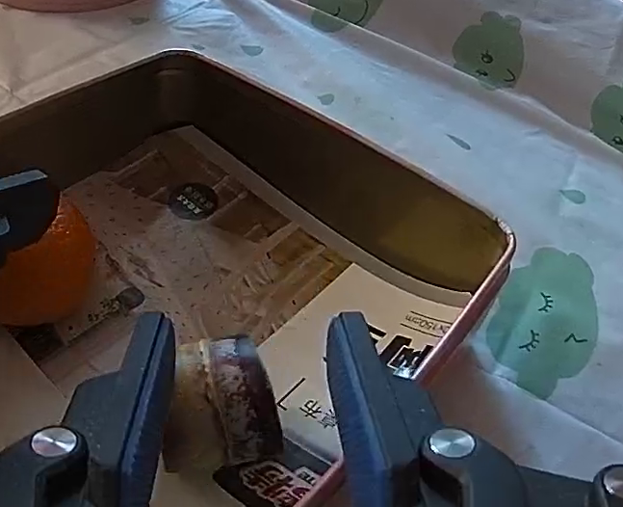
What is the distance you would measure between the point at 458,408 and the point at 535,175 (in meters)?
0.141

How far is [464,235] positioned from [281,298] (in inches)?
2.46

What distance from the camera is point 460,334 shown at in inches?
5.66

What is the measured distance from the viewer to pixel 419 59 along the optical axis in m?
0.319

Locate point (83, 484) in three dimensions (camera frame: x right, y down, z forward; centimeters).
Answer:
(-3.1, 3.3, 7.5)

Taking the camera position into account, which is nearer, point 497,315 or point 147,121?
point 497,315

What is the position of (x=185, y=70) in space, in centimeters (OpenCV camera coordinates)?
(-4.9, -7.1, 21.9)

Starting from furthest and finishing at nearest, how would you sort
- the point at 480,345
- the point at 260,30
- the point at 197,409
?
the point at 260,30 → the point at 480,345 → the point at 197,409

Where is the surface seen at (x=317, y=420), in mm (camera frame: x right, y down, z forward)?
(2, 47, 163)

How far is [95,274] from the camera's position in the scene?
18.9cm

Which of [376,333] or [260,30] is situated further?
[260,30]

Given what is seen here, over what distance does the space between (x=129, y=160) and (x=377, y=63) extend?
0.160m

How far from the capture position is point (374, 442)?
0.259 feet

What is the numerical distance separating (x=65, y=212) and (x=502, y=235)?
5.13 inches

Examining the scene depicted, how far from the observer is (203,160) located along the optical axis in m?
0.232

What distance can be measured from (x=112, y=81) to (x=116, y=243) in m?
0.059

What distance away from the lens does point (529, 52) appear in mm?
317

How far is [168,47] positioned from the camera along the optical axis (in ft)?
1.005

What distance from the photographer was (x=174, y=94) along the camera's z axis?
0.227m

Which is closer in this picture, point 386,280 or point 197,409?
point 197,409

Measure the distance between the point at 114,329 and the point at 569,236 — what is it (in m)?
0.187

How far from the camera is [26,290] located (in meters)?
0.151

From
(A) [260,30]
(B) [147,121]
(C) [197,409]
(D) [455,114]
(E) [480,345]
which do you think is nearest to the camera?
(C) [197,409]
